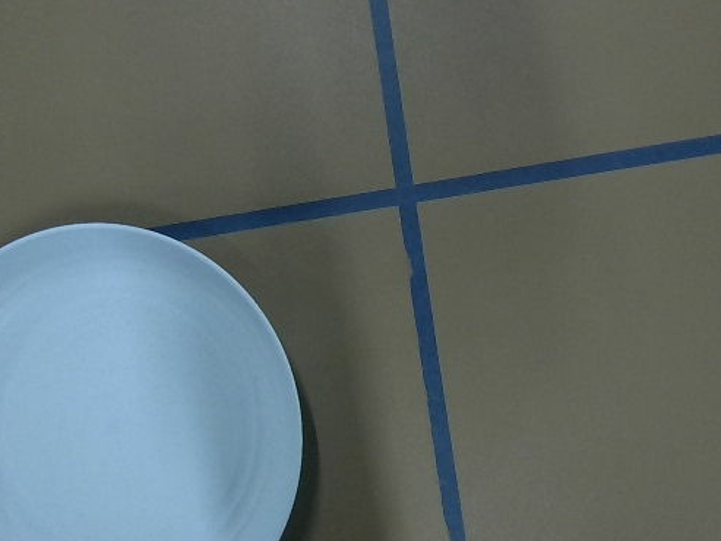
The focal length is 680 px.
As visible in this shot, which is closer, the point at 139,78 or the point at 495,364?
the point at 495,364

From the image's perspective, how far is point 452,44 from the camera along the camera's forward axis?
14.91 inches

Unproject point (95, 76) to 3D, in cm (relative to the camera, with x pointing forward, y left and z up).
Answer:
(40.3, 15.7, 11.5)

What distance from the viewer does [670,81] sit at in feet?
1.20

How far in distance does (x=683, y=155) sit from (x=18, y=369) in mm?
395

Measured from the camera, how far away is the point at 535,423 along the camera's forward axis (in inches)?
14.48

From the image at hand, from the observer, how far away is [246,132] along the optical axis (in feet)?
1.29

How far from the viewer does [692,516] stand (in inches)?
14.06

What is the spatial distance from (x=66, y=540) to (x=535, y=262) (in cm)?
31.2

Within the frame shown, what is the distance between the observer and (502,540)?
36.8 centimetres

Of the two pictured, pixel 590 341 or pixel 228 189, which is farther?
pixel 228 189

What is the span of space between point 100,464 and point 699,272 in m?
0.35

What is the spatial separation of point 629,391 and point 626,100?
6.22 inches

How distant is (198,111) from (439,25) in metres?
0.15

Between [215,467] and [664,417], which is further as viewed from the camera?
[215,467]

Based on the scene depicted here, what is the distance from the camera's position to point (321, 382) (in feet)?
1.26

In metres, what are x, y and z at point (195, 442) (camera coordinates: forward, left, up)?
(0.388, 0.095, -0.098)

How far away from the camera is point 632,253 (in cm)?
36.4

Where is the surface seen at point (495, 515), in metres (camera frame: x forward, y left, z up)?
(0.369, -0.074, -0.134)

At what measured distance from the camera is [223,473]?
0.38 m
